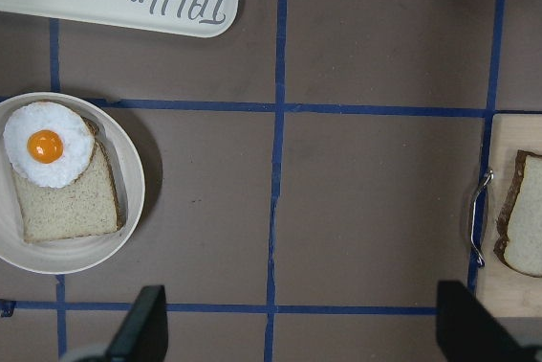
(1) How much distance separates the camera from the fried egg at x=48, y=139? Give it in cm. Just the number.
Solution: 46.2
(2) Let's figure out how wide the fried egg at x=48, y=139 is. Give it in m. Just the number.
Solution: 0.094
